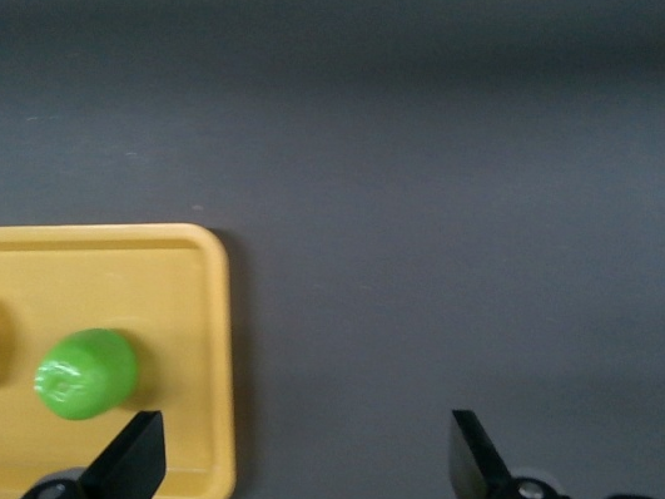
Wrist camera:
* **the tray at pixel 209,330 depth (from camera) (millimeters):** 426
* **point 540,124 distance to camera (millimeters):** 417
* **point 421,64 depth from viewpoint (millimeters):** 423
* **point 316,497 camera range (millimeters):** 451
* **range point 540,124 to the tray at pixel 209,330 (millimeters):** 338
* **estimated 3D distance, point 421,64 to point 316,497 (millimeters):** 405
